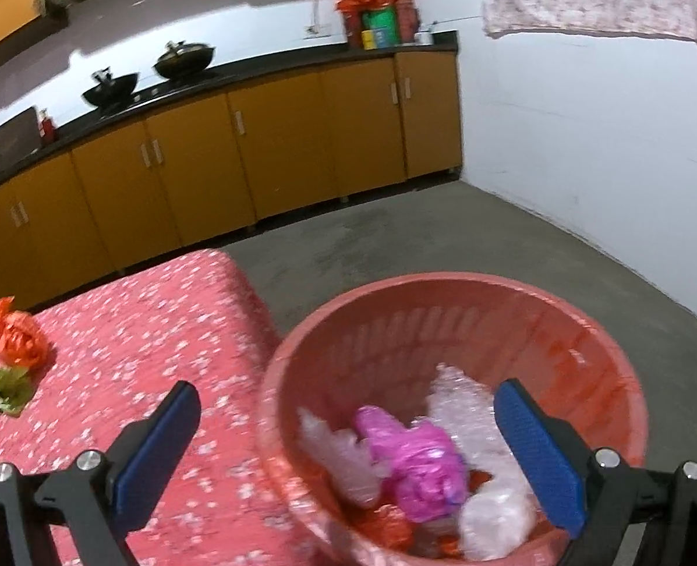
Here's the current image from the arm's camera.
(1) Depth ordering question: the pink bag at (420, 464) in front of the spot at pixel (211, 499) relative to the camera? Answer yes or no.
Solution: No.
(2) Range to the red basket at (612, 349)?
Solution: It's 9 inches away.
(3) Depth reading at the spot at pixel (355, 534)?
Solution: Roughly 6 inches from the viewpoint.
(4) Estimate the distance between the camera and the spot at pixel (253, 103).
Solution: Somewhere near 54 inches.
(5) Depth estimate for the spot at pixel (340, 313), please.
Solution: That's 12 inches.
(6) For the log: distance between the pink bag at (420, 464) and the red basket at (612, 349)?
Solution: approx 7 inches
